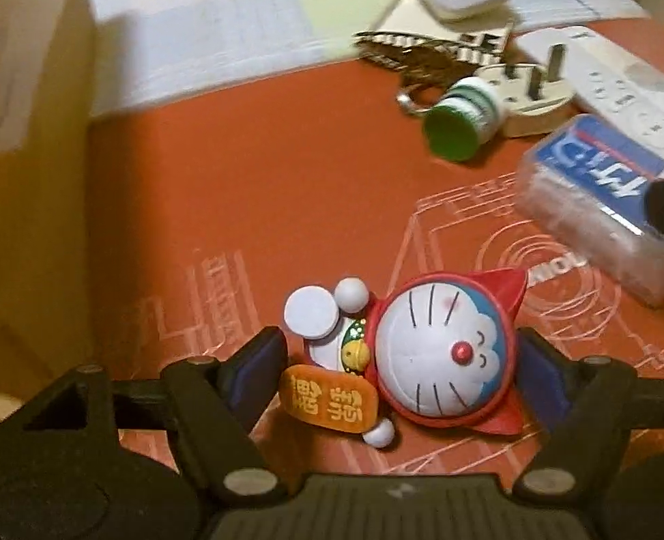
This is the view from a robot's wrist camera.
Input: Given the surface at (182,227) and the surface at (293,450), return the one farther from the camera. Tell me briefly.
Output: The surface at (182,227), I'd say.
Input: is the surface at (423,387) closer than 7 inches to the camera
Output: yes
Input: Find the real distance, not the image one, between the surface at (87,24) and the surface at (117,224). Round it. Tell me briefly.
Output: Best guess: 7 inches.
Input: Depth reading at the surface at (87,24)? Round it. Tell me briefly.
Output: 12 inches.
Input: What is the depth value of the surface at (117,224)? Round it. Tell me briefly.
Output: 9 inches, roughly.
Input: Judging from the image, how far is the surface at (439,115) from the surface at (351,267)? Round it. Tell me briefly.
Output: About 3 inches, straight-line.
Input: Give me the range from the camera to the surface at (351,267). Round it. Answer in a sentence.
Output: I'd say 8 inches.
